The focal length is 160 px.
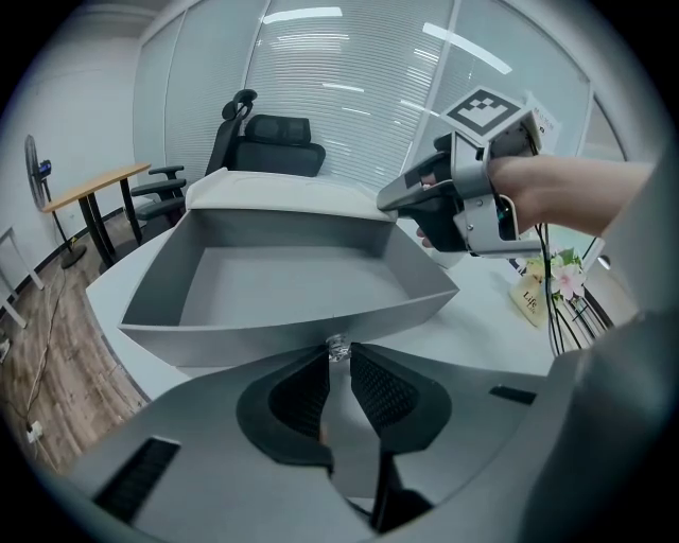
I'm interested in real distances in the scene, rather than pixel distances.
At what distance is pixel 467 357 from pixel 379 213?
8.04 inches

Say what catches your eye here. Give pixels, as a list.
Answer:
- knob [337, 346]

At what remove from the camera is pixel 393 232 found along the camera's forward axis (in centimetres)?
20.5

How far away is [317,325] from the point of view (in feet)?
0.33

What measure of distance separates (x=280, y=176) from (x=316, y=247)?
141 millimetres

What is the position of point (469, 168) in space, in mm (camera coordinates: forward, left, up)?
(90, -100, 77)

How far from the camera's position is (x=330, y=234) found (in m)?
0.20

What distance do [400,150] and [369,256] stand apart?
2.615 ft

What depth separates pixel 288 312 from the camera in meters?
0.14

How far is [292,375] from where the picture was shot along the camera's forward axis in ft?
0.20

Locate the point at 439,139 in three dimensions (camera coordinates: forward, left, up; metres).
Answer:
(0.107, -0.092, 0.118)

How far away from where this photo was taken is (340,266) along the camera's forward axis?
19.5 cm

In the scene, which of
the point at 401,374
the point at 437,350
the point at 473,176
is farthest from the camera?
the point at 437,350

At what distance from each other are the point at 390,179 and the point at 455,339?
0.86 metres

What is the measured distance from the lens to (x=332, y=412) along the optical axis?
8.5cm

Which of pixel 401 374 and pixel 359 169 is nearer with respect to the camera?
pixel 401 374

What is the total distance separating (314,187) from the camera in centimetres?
23.2

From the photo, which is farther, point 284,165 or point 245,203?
point 284,165
